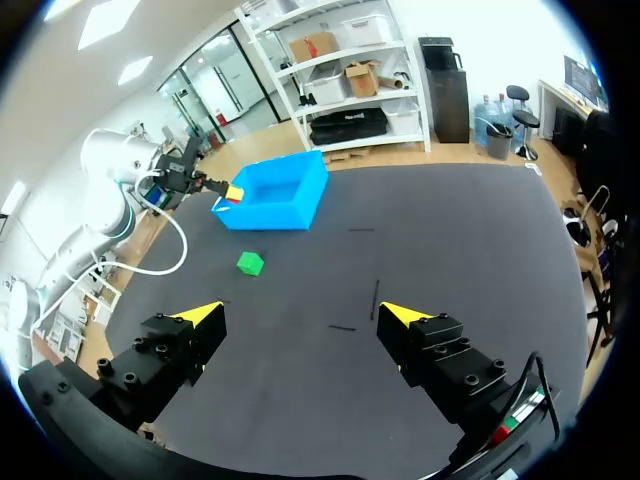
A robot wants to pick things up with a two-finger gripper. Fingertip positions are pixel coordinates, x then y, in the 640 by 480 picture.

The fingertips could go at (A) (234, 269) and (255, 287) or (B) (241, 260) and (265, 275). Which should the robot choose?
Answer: B

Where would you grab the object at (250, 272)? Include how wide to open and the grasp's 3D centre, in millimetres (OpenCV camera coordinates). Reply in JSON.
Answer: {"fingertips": [[244, 279], [261, 253]], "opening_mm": 58, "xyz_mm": [-101, 60, 372]}

